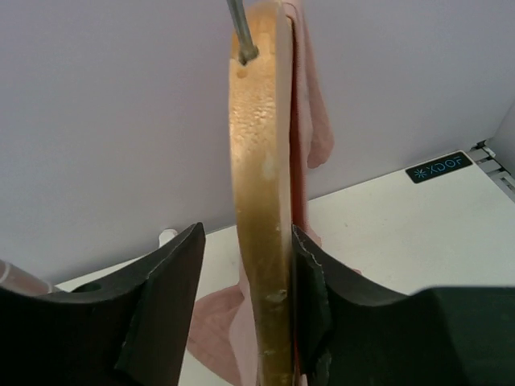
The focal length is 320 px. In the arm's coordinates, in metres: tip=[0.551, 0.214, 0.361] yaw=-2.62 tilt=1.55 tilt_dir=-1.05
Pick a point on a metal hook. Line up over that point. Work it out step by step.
Metal hook: pixel (249, 52)
Going straight down, the gripper lands at: (304, 364)
Gap right in the image: about 0.020 m, ignoring height (the point only appears left of the landing spot because of the viewpoint)
Gap up in the image: about 0.011 m
Image right, in the arm's axes = (cos(yaw), sin(yaw)) = (cos(-2.62), sin(-2.62)) = (-0.867, -0.498)
Image up, in the arm's axes = (-sin(yaw), cos(yaw)) = (0.498, -0.867)
Move = gap right * image right + gap up * image up = 0.020 * (-0.867, -0.498) + 0.011 * (0.498, -0.867) = (-0.012, -0.019) m
Target = tip + move = (0.551, 0.214) + (-0.012, -0.019) = (0.539, 0.195) m
Distance to move = sqrt((-0.012)^2 + (-0.019)^2) = 0.022 m
Already lined up (within 0.02 m)? 0.022 >= 0.02, so no
